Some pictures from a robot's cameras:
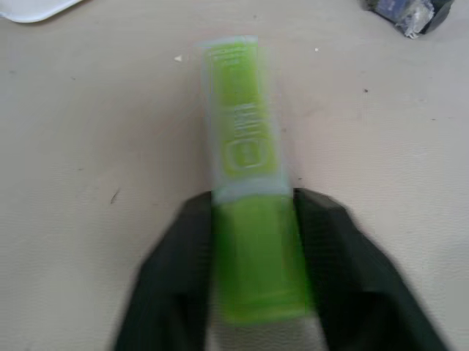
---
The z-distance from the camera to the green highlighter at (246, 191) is 8.7cm.
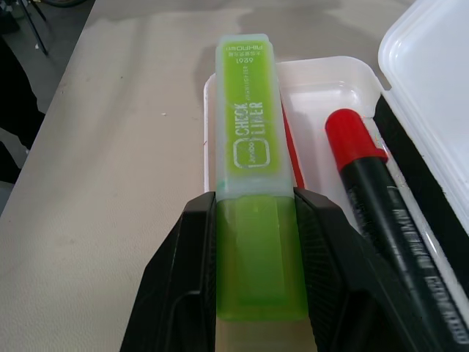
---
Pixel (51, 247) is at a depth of 12.1cm.
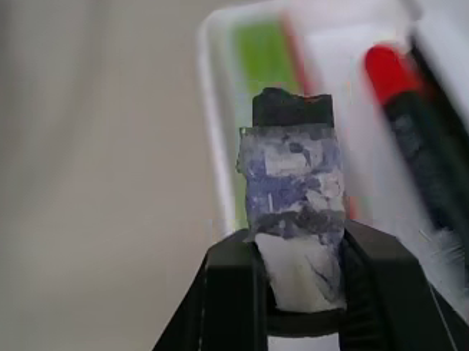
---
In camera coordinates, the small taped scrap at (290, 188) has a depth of 9.2cm.
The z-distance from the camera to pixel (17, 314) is 18.9cm.
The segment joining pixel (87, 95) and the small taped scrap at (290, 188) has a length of 18.1cm.
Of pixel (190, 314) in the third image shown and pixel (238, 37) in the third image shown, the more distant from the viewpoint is pixel (238, 37) in the third image shown.
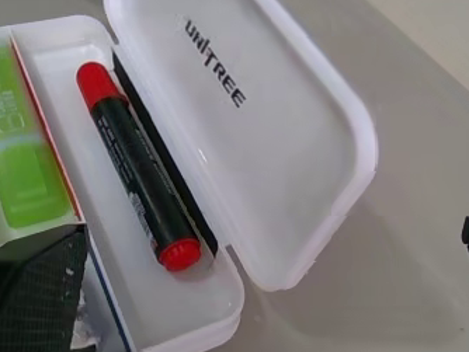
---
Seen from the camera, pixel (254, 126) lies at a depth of 20.5cm.
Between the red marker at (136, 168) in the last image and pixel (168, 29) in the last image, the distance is 6.6cm.
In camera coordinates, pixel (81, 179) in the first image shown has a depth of 11.0cm.
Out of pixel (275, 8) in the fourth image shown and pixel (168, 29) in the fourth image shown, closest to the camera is pixel (275, 8) in the fourth image shown.
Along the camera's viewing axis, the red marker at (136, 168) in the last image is 24.1cm out.
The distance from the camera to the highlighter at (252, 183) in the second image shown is 9.1cm.
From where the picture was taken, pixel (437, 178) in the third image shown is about 17.9cm away.
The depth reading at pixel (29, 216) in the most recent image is 22.7cm.
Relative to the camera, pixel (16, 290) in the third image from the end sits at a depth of 11.2cm.
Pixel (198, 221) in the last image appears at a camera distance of 23.8cm.
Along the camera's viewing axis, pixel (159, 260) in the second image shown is 6.5cm out.
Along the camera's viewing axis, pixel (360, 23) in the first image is 14.4cm out.
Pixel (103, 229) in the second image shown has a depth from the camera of 12.4cm.
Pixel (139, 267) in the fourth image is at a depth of 22.7cm.
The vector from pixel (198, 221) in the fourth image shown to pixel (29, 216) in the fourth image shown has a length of 7.0cm.
